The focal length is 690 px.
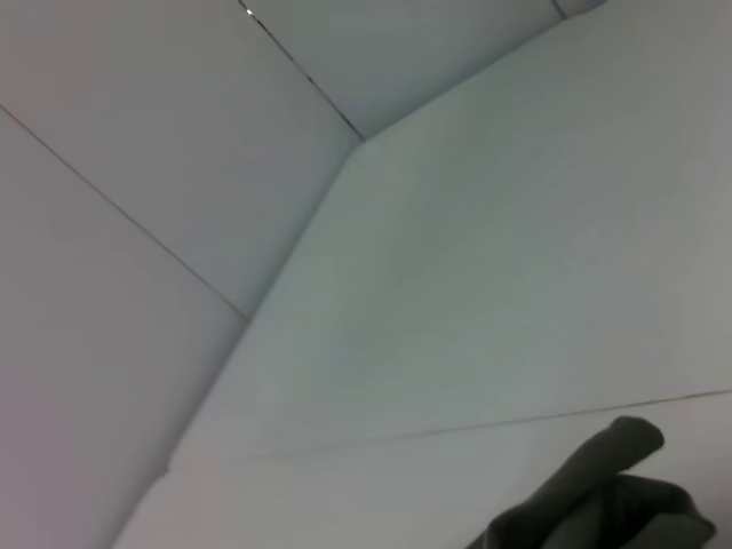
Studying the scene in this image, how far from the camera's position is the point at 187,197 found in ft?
2.958

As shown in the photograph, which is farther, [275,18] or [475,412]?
[275,18]

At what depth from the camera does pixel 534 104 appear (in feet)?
2.427

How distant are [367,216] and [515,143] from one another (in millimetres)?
224

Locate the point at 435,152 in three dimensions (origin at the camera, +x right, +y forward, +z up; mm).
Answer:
(77, 850, 153)

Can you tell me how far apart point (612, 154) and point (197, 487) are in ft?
1.621

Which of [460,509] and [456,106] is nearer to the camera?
[460,509]

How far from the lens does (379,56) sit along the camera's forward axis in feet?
3.239

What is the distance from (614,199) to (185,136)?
59.7 centimetres

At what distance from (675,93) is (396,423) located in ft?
1.136

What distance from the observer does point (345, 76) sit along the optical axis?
1037 millimetres

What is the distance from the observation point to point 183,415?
0.837 meters

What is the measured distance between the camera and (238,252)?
0.939 metres

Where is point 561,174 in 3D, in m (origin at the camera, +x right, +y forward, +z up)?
(0.163, 0.602, 0.089)

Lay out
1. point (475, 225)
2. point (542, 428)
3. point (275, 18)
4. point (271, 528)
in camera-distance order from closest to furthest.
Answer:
point (542, 428), point (271, 528), point (475, 225), point (275, 18)

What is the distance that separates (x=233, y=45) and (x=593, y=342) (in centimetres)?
75.2

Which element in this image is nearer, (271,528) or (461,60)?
(271,528)

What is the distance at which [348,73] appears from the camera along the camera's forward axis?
3.385 ft

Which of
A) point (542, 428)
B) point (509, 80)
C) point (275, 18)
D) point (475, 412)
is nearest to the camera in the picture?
point (542, 428)

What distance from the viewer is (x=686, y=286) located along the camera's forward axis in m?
0.413

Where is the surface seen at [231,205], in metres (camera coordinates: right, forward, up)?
(-0.192, 0.946, 0.098)

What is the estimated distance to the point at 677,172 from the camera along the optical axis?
0.492 m

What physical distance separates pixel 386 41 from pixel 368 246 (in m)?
0.336
